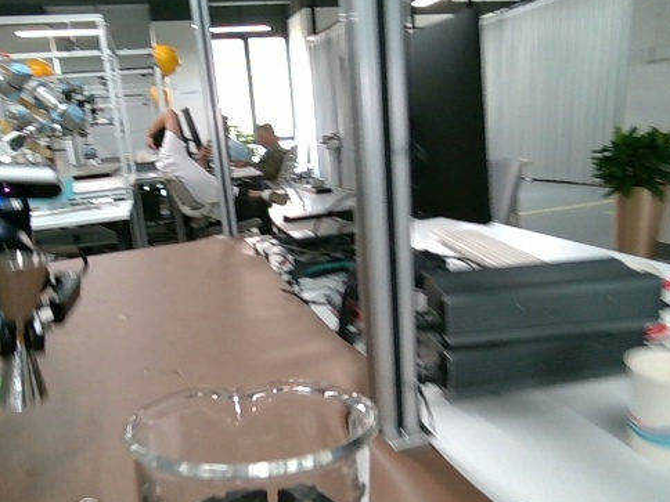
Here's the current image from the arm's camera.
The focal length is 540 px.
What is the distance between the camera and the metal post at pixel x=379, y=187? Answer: about 45.9cm
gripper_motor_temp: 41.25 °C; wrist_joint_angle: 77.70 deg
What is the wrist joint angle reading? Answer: The wrist joint angle reads 77.70 degrees.
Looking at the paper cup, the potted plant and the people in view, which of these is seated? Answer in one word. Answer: People
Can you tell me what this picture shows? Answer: It shows a workspace with a clear glass container in front on a brown surface, metal posts, a white table with a paper cup, and people sitting at desks in the background.
